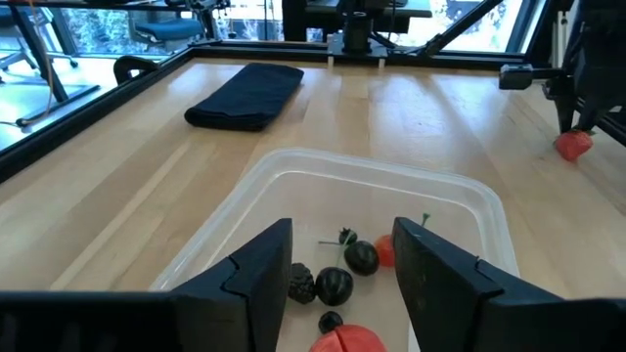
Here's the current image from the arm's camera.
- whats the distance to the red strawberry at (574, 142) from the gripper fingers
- Around 16.0 in
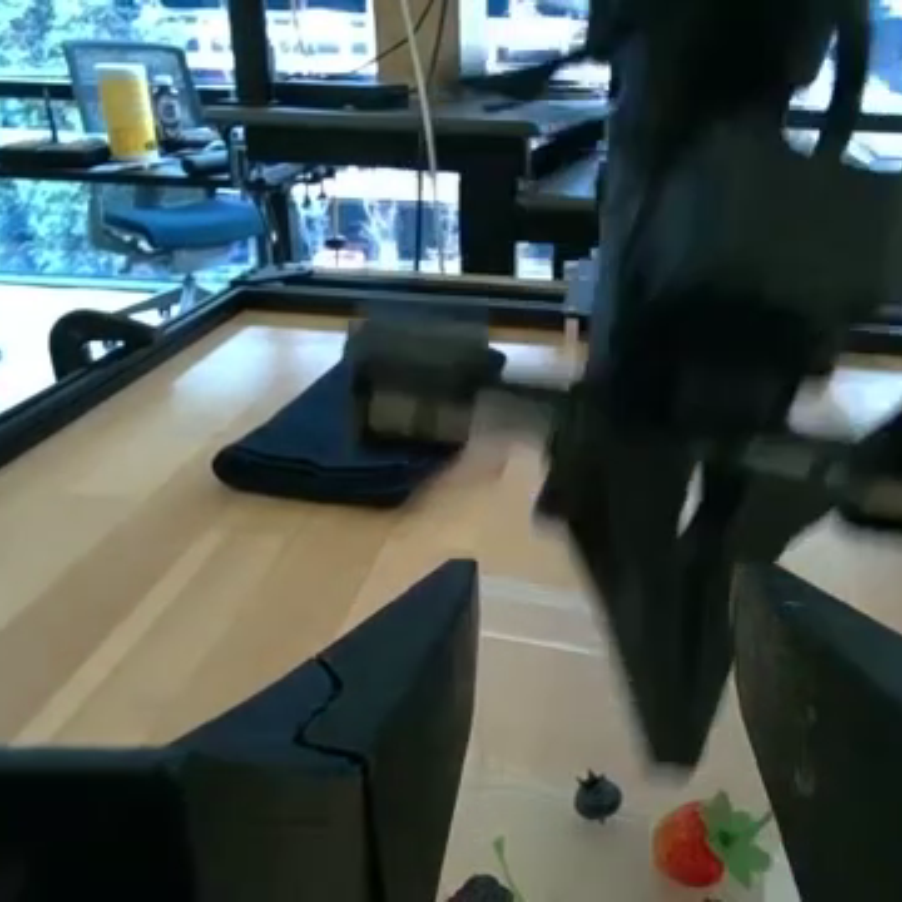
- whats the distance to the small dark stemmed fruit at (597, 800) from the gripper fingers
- Around 7.4 in
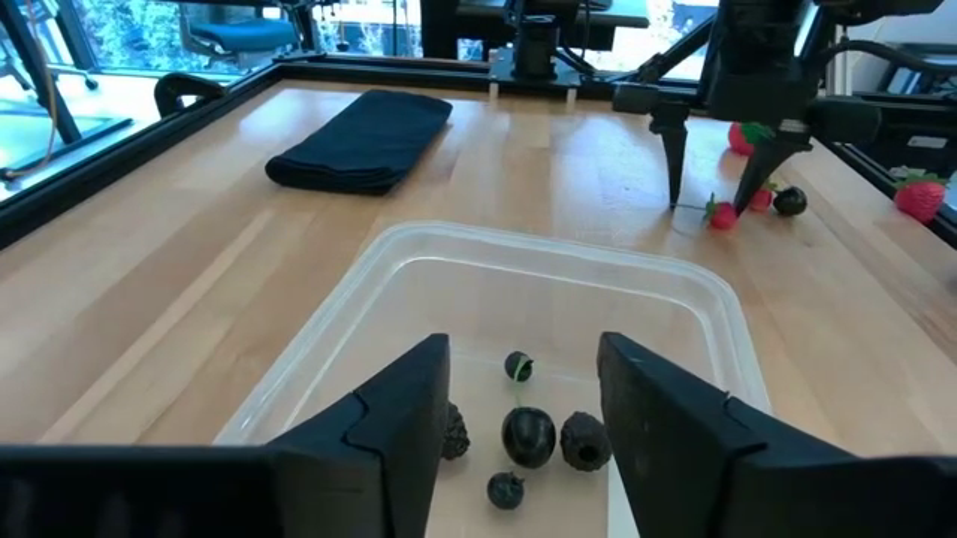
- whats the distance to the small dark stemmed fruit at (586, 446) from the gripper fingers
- Around 5.1 in
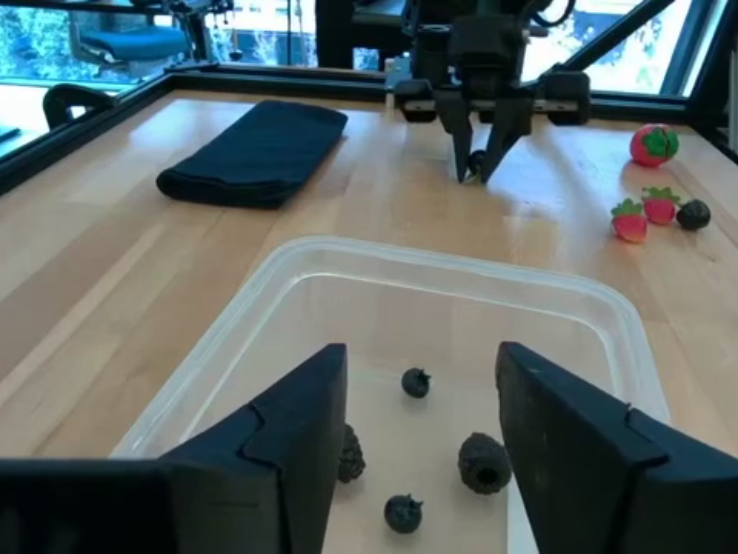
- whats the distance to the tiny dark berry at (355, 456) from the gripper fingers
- Around 5.0 in
